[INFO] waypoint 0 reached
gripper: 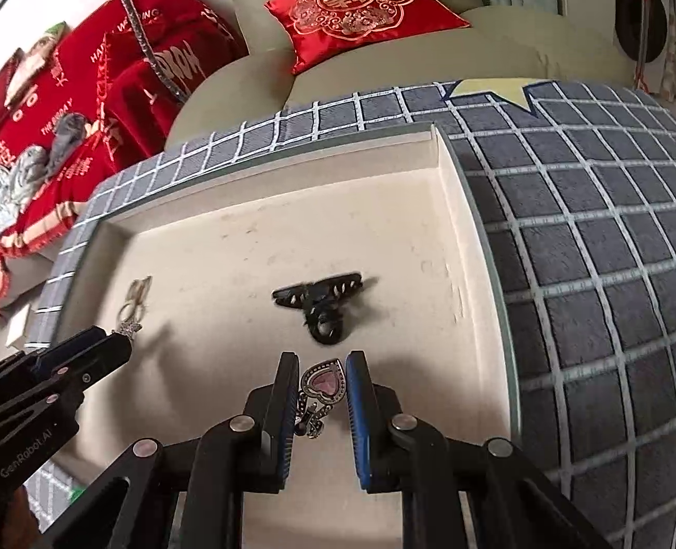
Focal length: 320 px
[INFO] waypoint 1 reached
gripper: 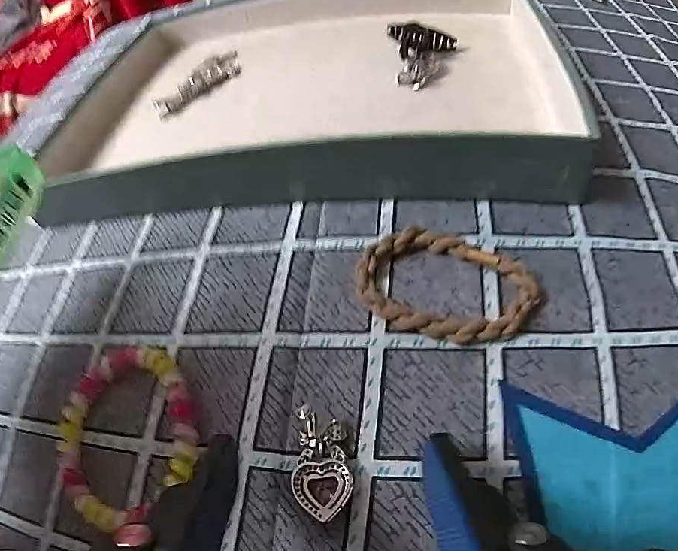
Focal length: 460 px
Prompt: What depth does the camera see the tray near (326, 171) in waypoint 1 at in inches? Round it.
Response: 7 inches

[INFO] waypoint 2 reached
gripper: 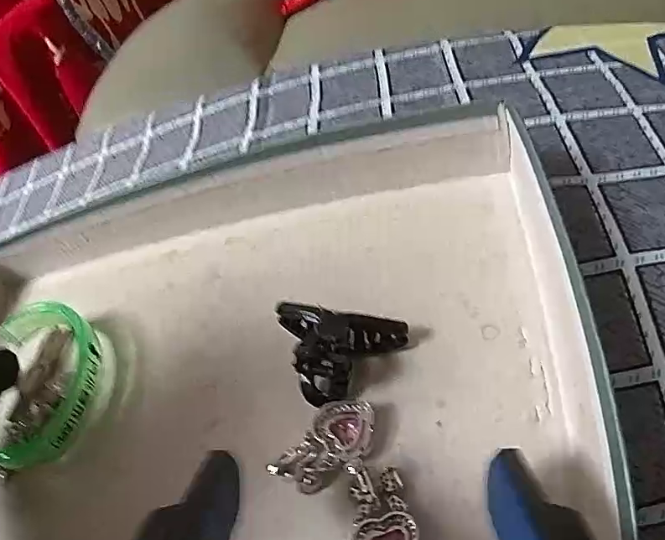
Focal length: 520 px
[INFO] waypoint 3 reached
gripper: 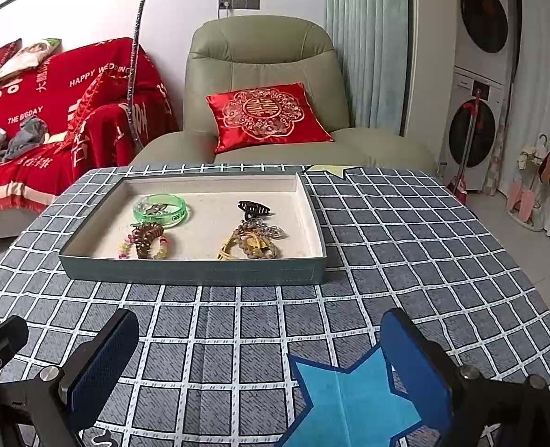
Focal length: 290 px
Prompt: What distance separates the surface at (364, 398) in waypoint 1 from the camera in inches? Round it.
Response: 6 inches

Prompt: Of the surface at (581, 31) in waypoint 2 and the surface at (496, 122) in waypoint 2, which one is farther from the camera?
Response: The surface at (581, 31) in waypoint 2

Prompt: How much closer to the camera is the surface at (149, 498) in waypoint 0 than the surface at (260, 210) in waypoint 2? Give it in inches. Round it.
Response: 7 inches

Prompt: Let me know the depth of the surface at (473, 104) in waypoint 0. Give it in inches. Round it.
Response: 9 inches

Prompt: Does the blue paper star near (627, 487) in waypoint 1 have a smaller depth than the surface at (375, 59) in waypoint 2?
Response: Yep

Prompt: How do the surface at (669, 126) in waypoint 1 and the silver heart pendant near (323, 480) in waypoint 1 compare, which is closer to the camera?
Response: The silver heart pendant near (323, 480) in waypoint 1

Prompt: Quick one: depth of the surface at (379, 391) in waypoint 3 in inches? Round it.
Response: 7 inches

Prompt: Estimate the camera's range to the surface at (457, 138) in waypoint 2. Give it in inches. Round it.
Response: 7 inches

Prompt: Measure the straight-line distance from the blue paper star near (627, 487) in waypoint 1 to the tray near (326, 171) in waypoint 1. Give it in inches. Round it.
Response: 6 inches

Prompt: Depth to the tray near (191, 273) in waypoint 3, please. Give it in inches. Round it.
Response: 11 inches

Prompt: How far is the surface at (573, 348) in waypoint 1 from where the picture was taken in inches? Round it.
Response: 6 inches

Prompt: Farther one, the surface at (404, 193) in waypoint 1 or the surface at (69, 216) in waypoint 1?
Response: The surface at (69, 216) in waypoint 1

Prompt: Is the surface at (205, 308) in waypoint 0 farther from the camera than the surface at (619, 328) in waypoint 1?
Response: Yep

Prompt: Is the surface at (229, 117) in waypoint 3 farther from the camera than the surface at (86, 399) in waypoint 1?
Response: Yep

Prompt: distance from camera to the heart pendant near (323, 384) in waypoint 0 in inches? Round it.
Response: 5 inches

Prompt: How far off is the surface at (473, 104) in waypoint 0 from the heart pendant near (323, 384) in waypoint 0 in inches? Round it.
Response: 10 inches

